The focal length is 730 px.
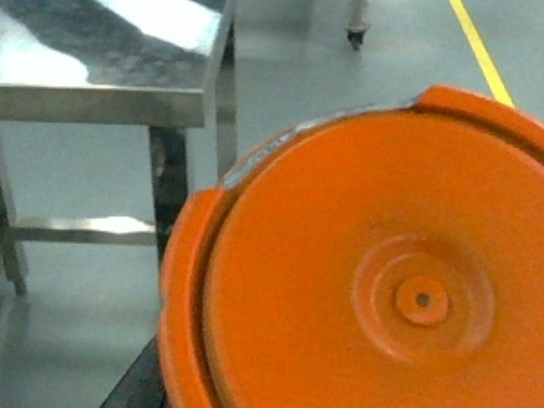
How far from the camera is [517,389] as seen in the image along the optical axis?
67 millimetres

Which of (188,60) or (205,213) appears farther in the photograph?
(188,60)

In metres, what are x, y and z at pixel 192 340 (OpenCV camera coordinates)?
(-0.007, 0.013, 0.068)

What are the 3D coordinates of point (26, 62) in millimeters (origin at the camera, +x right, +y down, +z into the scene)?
(-249, -144, 726)

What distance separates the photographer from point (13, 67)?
2.334ft

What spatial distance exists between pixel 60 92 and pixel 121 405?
25.34 inches

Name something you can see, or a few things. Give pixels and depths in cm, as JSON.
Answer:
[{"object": "orange cap", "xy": [425, 324], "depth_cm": 6.8}]

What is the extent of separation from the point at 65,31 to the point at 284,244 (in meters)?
0.789

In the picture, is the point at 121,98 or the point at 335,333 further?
the point at 121,98

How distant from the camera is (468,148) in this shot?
0.068 metres

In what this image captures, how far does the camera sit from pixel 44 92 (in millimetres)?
678

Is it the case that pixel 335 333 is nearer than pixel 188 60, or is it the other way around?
pixel 335 333

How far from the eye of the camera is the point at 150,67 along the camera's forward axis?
71.7 cm

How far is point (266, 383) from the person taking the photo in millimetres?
66

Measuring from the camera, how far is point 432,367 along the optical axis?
6.8 centimetres

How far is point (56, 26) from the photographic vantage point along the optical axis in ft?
2.672

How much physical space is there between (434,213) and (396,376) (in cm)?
1.6
